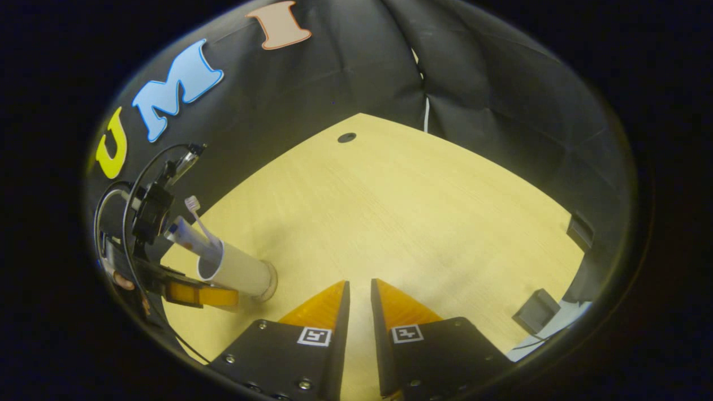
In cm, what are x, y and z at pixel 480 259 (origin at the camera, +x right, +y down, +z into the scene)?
(16.0, 8.5, 18.2)

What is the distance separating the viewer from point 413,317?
0.265 ft

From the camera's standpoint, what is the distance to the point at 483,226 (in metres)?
0.209

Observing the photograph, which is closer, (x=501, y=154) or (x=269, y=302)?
(x=269, y=302)

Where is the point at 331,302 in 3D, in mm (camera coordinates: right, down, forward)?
(-17, 79, 105)

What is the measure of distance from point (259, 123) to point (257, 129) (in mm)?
21

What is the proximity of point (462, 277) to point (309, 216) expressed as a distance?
271mm

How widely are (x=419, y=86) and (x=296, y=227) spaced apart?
0.637 meters

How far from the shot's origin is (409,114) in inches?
22.87

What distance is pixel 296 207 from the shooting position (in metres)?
0.349

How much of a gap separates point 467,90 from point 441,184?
0.410 m

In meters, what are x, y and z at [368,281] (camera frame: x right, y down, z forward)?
(0.016, 0.119, 0.211)

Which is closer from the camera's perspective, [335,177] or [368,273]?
[368,273]

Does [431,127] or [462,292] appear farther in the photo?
[431,127]

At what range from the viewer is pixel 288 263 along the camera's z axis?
0.858 ft

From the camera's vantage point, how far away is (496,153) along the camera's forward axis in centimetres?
47.1

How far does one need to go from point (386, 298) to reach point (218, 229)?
19.27 inches

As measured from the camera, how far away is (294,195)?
37.7cm

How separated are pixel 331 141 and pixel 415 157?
0.267 m

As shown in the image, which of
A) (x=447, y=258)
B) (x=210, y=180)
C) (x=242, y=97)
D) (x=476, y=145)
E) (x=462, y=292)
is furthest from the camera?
(x=476, y=145)

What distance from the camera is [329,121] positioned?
0.573 m

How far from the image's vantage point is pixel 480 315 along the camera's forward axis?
132mm

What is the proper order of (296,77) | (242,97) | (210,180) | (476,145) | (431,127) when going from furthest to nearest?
1. (431,127)
2. (476,145)
3. (210,180)
4. (296,77)
5. (242,97)
